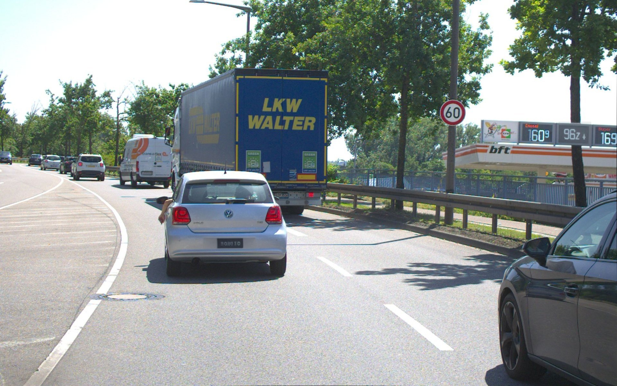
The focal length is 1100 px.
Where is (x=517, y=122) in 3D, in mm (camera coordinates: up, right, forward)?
(3032, 9612, 50185)

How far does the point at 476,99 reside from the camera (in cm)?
2534

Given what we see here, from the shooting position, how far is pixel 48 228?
24.6 m

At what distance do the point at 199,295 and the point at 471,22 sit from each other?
689 inches

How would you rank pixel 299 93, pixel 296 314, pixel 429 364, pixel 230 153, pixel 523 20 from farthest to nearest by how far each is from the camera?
1. pixel 230 153
2. pixel 299 93
3. pixel 523 20
4. pixel 296 314
5. pixel 429 364

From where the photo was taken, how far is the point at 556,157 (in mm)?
49858

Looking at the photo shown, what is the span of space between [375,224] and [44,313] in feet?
54.5

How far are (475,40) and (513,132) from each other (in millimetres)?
18776

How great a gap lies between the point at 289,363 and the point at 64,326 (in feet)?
9.57

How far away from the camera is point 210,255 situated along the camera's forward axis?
1437 centimetres

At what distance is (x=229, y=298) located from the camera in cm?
1280

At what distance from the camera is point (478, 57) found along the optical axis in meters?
30.3

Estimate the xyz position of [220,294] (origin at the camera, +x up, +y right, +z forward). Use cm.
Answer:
(-124, -101, 1307)

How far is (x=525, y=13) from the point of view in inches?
716

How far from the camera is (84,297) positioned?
1279 centimetres

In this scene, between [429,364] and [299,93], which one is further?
[299,93]

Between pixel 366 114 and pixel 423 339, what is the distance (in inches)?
1224

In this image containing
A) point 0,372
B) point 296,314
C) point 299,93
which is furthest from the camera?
point 299,93

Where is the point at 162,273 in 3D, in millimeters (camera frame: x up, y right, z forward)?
(-1182, -2022, 15449)

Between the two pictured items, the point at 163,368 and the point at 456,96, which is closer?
the point at 163,368

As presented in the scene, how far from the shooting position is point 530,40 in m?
19.6

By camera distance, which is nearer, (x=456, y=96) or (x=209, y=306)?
(x=209, y=306)

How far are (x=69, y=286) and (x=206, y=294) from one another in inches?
74.5
